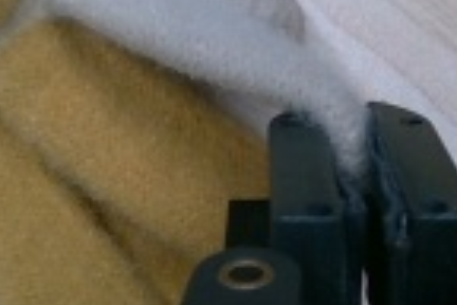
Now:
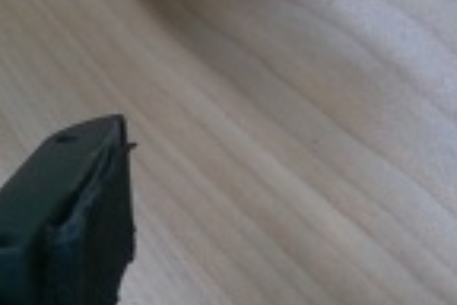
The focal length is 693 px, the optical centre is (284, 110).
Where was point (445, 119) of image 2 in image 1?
out of view
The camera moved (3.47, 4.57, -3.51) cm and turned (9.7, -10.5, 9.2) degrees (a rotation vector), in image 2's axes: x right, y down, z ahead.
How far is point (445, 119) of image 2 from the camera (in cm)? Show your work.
Same point in image 1: out of view, so can't triangulate
Depth ≈ 15.5 cm
